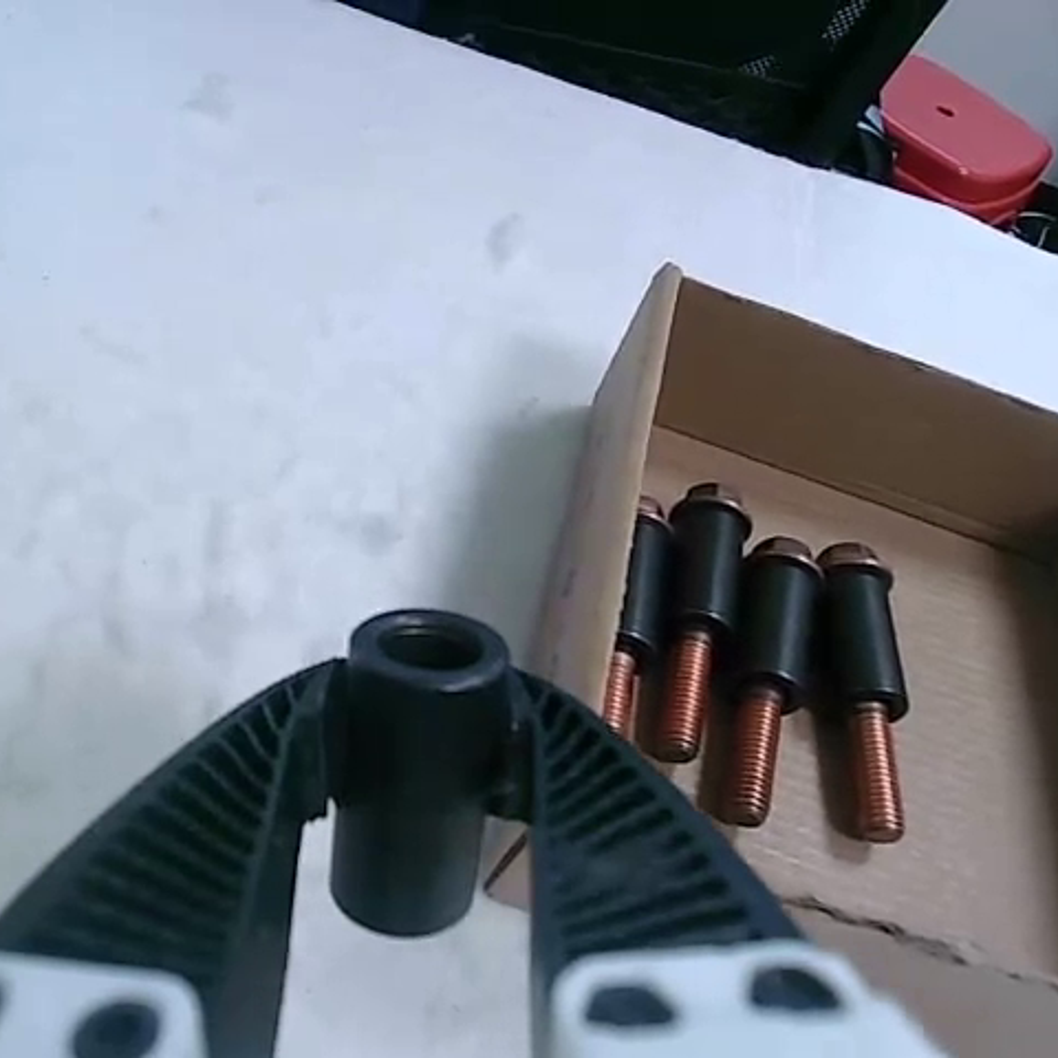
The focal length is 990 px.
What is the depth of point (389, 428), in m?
0.26
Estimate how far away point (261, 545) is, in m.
0.23
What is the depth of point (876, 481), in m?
0.29
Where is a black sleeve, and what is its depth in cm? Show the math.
Position in the image: (419, 783)
Edges: (381, 931), (448, 614)
Size in pixels = sqrt((448 - 381)^2 + (931 - 614)^2) = 324 px
Actual size ≈ 4.2 cm
Distance from the camera = focal length * actual size / size in pixels = 990 * 4.2 / 324 = 12.8 cm
